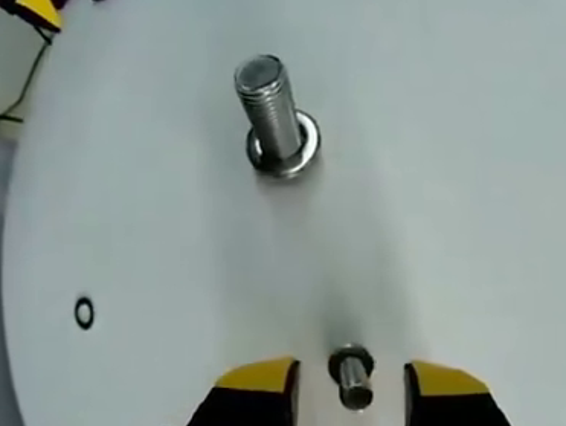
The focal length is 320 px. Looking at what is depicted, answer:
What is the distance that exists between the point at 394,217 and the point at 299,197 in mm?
47

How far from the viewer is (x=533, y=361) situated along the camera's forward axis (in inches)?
4.49

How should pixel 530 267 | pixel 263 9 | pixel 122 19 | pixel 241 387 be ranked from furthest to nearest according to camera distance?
pixel 122 19 > pixel 263 9 > pixel 530 267 > pixel 241 387

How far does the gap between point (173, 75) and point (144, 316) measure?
0.513ft

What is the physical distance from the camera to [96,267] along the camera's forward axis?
0.562 ft

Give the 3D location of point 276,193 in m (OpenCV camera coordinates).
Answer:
(-0.003, -0.010, 0.164)

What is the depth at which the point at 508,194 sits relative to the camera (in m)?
0.142

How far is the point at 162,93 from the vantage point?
0.201m

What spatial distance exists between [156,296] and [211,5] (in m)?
0.224

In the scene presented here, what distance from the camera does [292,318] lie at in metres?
0.144

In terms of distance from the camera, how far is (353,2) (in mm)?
201

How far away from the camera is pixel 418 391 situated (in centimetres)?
7.7

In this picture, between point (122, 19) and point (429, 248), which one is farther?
point (122, 19)

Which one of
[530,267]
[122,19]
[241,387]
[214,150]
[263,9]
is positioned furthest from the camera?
[122,19]

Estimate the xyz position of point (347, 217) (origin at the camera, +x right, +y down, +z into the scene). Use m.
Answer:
(0.031, 0.002, 0.154)

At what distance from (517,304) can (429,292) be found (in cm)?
4.9

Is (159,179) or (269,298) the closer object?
(269,298)

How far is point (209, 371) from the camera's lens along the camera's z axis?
0.470ft

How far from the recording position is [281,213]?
160mm

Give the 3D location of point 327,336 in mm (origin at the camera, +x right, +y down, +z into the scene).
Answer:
(19, 56, 139)

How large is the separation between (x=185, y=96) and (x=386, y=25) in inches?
5.65

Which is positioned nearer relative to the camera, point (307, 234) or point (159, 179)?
point (307, 234)

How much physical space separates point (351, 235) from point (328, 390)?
2.91 inches
